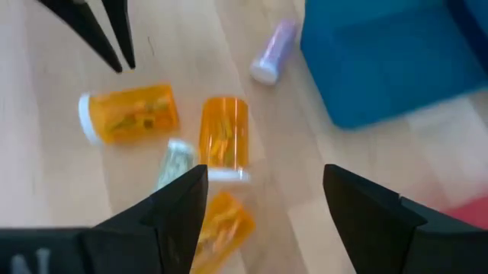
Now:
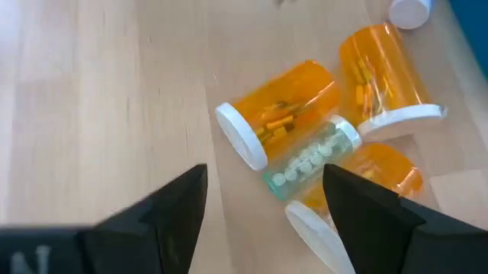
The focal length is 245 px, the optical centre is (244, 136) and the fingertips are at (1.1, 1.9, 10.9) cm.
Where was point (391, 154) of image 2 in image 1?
[228, 203]
